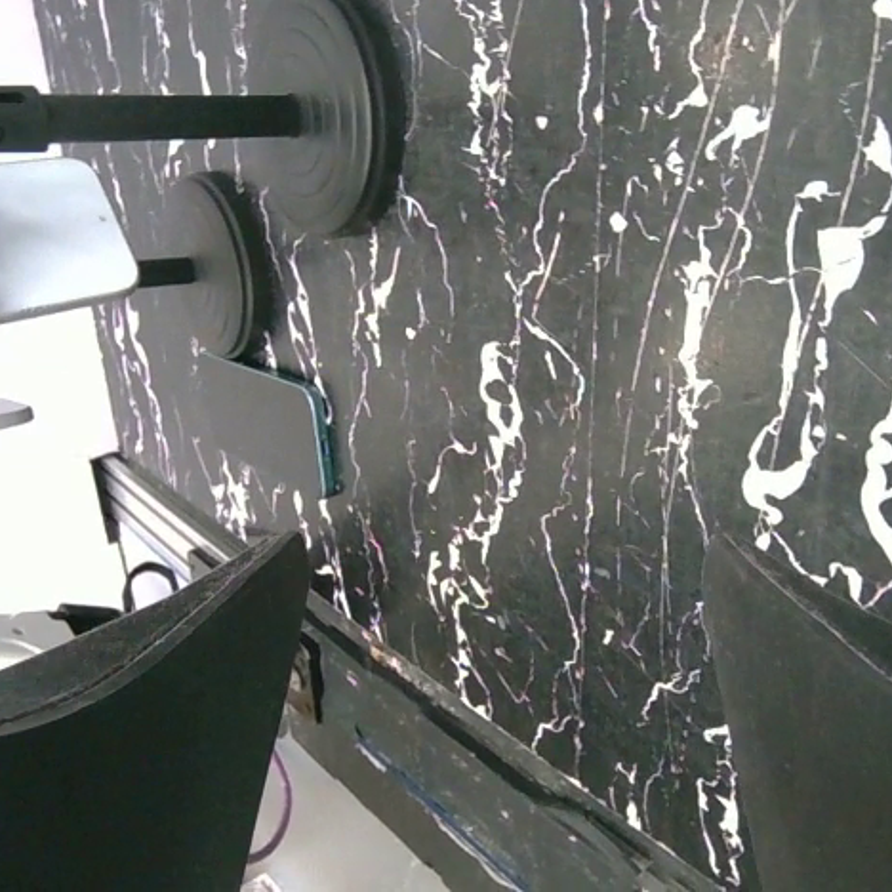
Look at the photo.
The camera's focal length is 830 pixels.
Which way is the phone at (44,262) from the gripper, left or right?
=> left
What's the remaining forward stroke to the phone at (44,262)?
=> ~7.9 in
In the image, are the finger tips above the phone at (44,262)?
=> no
